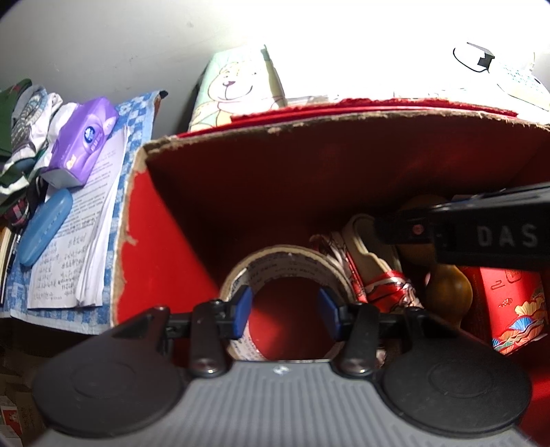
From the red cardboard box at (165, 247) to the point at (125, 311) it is 0.051 meters.
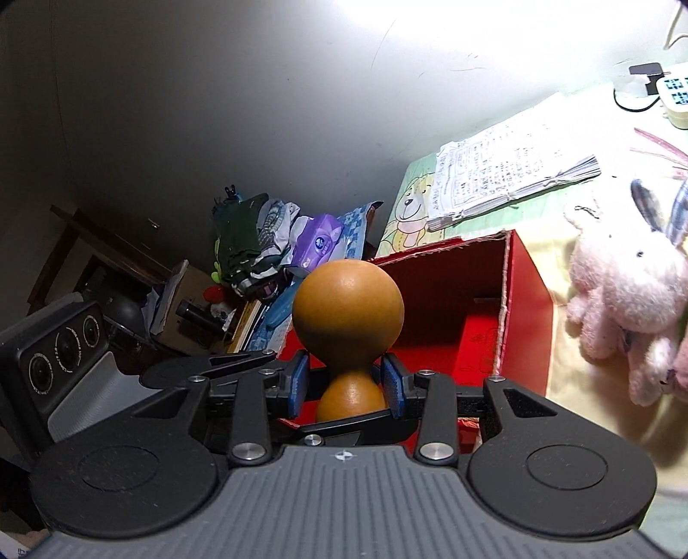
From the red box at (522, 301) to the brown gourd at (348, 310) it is 0.168 meters.
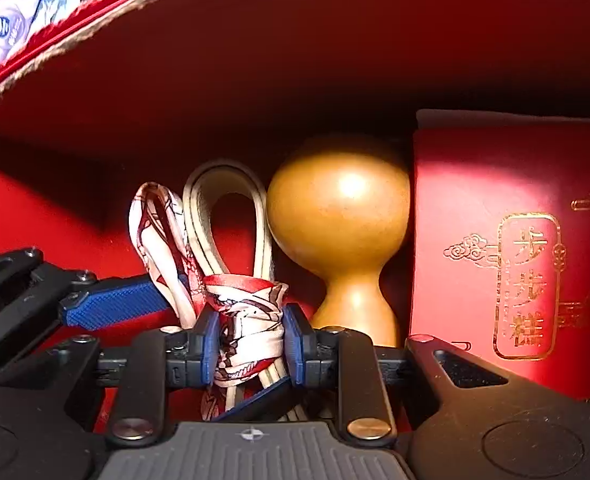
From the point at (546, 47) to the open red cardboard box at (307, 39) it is 0.070 meters.
